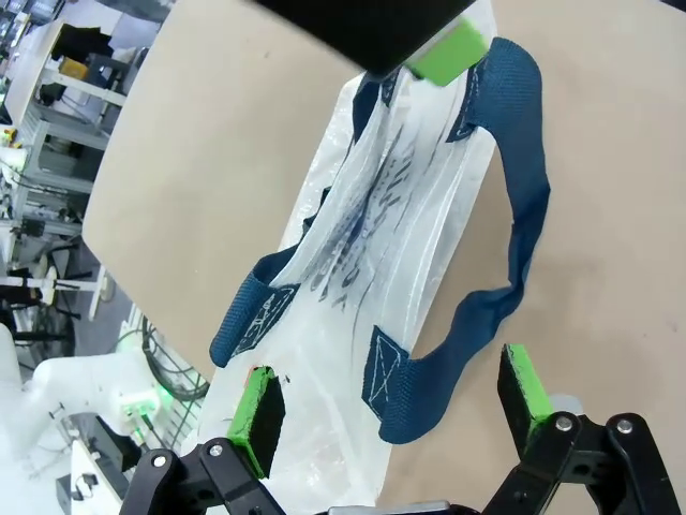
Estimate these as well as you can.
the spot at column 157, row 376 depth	660 mm
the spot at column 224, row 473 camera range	85 mm
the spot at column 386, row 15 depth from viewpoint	78 mm
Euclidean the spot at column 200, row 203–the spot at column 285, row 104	167 mm
